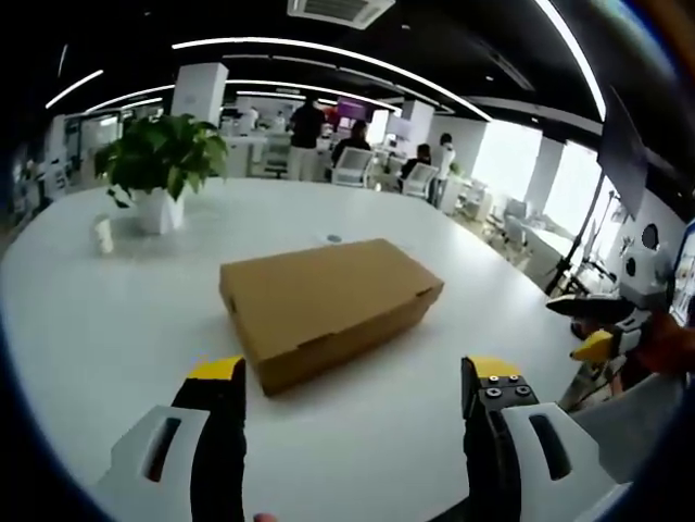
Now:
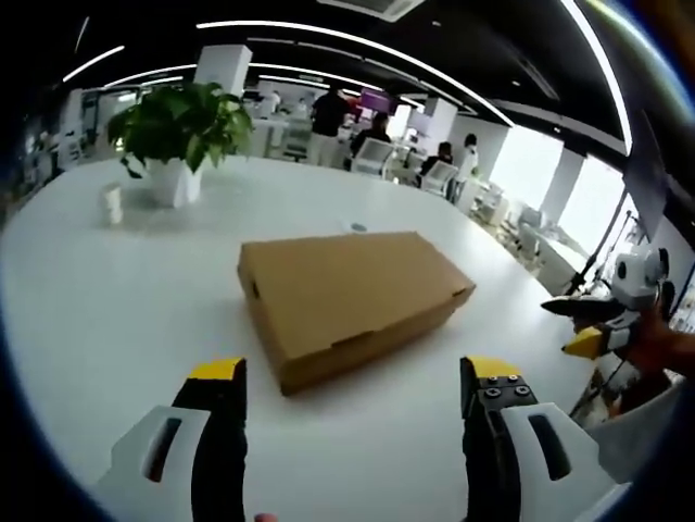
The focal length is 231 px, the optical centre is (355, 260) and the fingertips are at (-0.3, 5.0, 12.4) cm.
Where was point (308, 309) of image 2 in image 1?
[278, 317]
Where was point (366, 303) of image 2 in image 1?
[332, 309]
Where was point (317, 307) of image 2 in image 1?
[287, 315]
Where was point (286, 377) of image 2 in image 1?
[265, 378]
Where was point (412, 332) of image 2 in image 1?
[384, 331]
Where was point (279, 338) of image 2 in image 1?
[253, 343]
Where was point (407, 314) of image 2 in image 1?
[370, 316]
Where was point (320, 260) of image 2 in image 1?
[291, 274]
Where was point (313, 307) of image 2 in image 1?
[283, 315]
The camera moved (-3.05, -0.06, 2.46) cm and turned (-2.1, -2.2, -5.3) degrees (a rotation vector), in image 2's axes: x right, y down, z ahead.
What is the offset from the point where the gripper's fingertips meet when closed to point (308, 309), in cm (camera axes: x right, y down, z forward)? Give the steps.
Same point in image 1: (278, 317)
Lens distortion: too large to triangulate
Estimated depth ≈ 20.0 cm
Right of the camera ≈ -4.2 cm
Down from the camera ≈ 4.4 cm
Offset = (right, down, depth) - fingertips = (-4.2, 4.4, 20.0) - (-0.3, 5.0, 12.4) = (-3.9, -0.6, 7.6) cm
Between the fingers? no
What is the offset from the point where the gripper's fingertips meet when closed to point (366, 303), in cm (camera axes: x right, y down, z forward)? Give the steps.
Same point in image 1: (332, 309)
Lens distortion: small
Without the rotation = (332, 309) rotated by (2.1, 2.2, 5.3) degrees = (337, 298)
Shift in x = 337 - 366 = -29 px
Pixels from centre = 337 - 355 = -18 px
Depth = (focal length · move right - pixels from centre · move ahead) / shift = (231 · (-3.05) - (-18) · 2.46) / (-29) = (-704.55 - (-44.28)) / (-29) = -660.27 / (-29) = 22.8 cm
Right of the camera ≈ 1.1 cm
Down from the camera ≈ 4.4 cm
Offset = (right, down, depth) - fingertips = (1.1, 4.4, 22.8) - (-0.3, 5.0, 12.4) = (1.4, -0.6, 10.4) cm
Between the fingers? no
